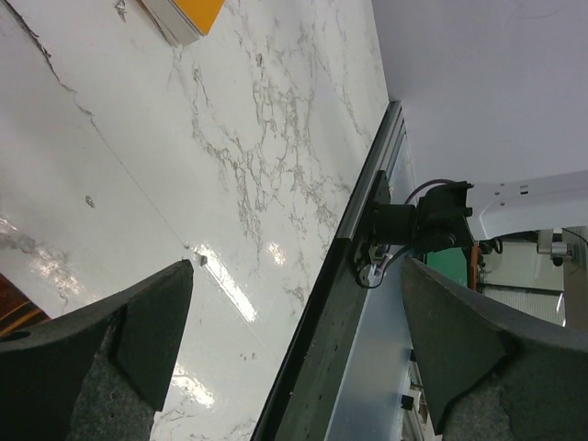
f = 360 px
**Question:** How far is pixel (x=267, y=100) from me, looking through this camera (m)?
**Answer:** 0.311

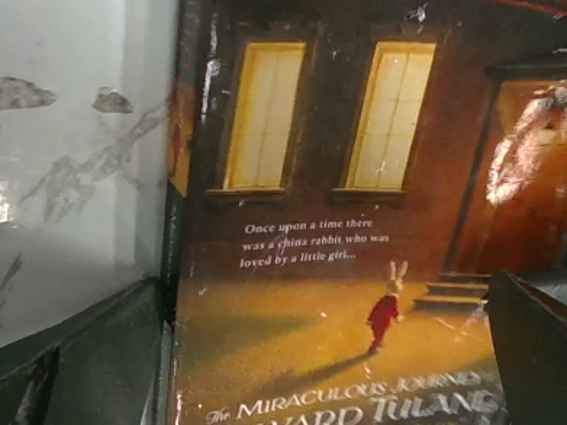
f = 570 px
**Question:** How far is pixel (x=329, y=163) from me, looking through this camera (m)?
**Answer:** 0.143

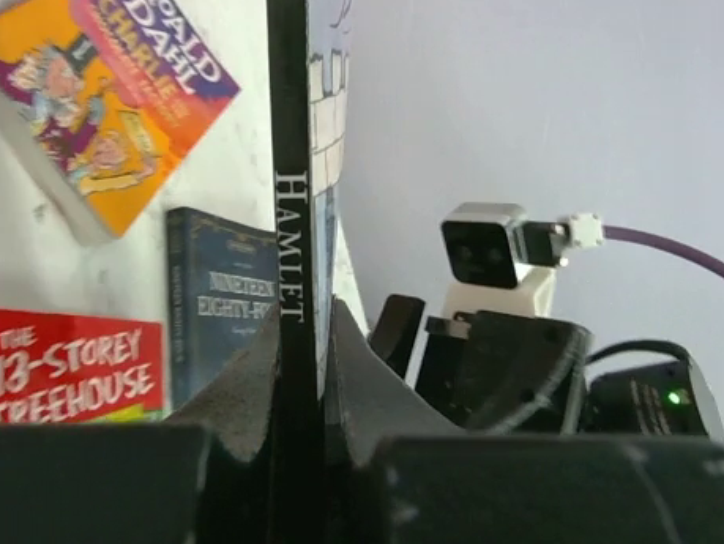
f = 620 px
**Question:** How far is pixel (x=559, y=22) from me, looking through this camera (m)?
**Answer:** 0.704

